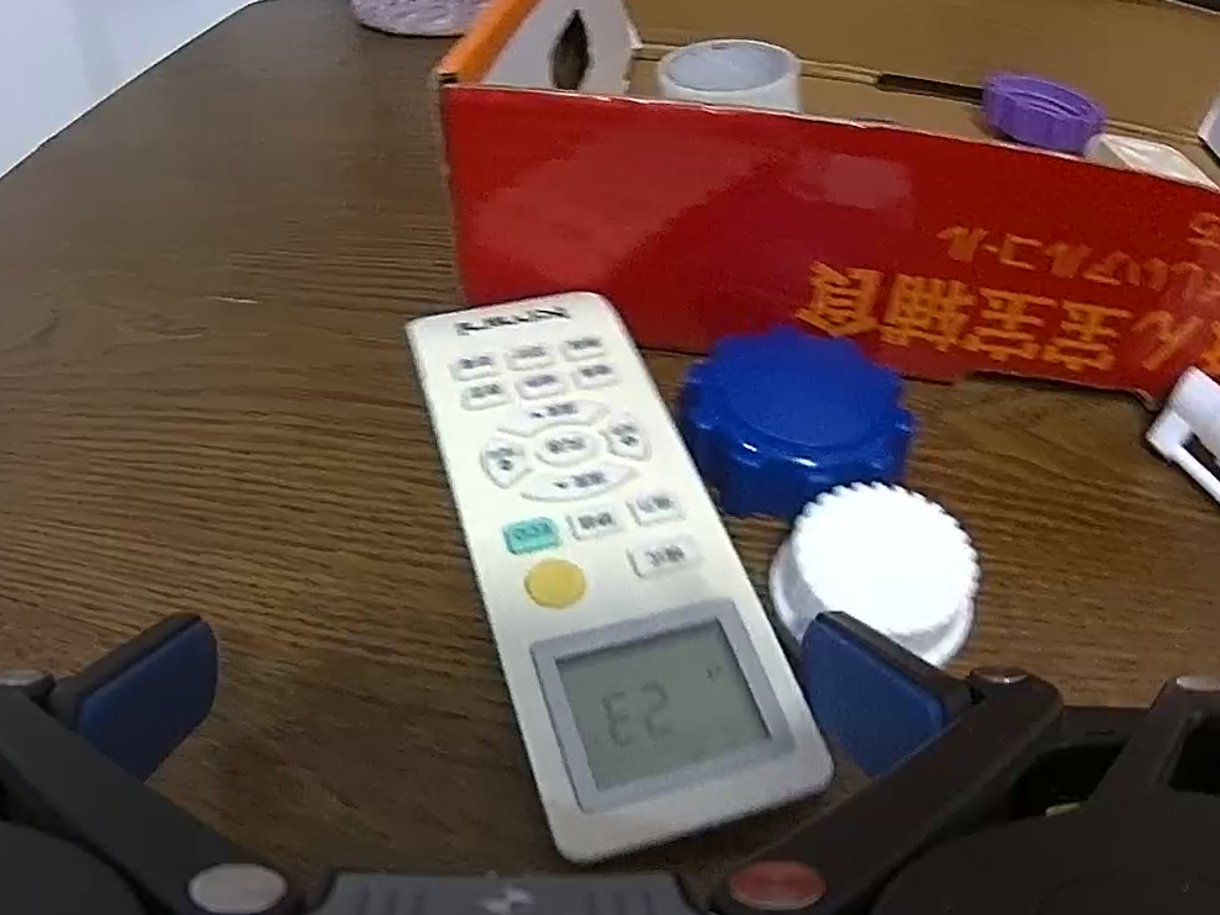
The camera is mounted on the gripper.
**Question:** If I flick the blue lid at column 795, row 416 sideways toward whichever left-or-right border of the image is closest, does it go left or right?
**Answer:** right

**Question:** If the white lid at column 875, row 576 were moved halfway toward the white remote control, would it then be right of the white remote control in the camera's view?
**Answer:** yes

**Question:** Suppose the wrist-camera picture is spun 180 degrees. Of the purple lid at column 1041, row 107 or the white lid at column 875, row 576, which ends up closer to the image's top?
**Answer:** the white lid

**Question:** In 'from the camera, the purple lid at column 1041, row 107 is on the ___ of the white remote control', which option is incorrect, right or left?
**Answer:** left

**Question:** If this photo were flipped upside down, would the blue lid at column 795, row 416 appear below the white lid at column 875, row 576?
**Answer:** yes

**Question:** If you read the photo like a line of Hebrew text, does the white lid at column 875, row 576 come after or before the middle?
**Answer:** before

